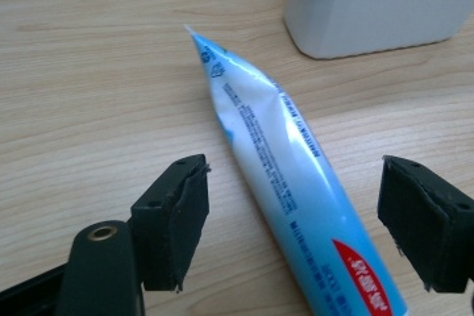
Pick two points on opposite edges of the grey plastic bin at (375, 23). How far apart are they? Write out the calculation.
Physical size ≈ 13.7 cm
Opposite edges: (287, 29), (458, 29)
Apparent size = 458 − 287 = 171 px
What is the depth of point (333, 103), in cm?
20.5
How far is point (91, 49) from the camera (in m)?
0.21
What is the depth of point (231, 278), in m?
0.15
